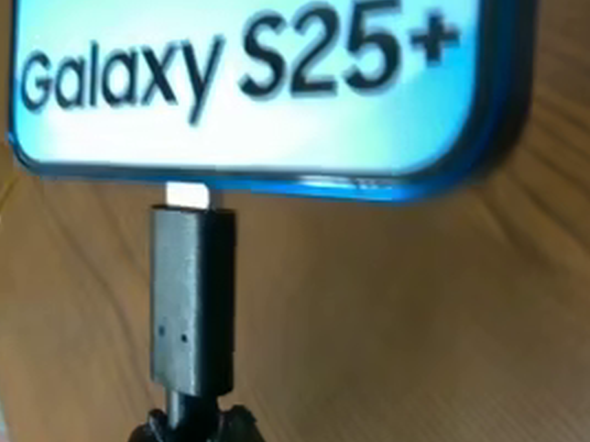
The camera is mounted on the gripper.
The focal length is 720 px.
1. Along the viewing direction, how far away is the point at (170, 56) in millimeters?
Estimated at 84 mm.
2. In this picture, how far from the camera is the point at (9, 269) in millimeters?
785 mm, roughly.
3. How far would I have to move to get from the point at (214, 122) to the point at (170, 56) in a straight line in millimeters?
Just about 11 mm.
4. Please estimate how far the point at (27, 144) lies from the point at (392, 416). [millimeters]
About 304 mm apart.
